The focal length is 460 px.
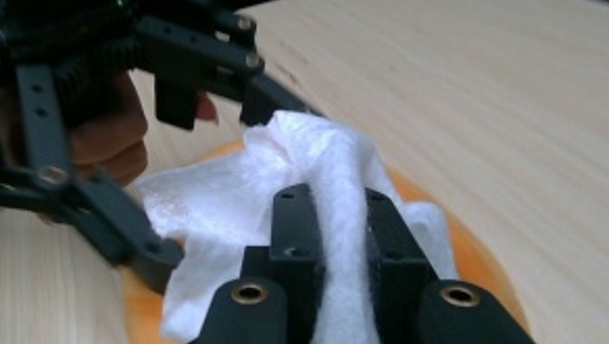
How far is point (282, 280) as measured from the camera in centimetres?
7.5

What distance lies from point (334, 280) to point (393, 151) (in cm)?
24.1

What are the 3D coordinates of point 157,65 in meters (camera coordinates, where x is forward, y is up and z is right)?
(0.176, 0.042, -0.058)

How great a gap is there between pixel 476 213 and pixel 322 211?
19.4 centimetres

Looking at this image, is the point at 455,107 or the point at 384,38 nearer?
the point at 455,107

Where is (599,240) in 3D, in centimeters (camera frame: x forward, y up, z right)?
(24.3, -3.6, 15.5)

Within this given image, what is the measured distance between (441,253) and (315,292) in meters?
0.050

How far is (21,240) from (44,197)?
17.7 centimetres

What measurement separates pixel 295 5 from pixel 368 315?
0.522 meters

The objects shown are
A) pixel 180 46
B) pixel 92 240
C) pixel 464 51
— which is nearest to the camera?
pixel 92 240

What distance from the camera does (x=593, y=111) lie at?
33.5cm

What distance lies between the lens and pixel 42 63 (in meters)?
0.153

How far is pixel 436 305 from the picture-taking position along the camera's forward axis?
66 millimetres

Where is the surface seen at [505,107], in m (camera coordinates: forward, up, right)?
(0.346, 0.048, 0.149)

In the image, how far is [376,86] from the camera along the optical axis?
1.259 feet

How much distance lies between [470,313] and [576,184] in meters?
0.254

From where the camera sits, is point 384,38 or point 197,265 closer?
point 197,265

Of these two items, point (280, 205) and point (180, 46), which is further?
point (180, 46)

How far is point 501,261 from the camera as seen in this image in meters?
0.236

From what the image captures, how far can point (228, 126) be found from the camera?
13.99 inches

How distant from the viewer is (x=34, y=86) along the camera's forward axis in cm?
14.4

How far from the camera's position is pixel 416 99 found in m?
0.364

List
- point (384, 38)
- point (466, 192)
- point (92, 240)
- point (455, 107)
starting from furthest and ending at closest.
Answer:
point (384, 38), point (455, 107), point (466, 192), point (92, 240)
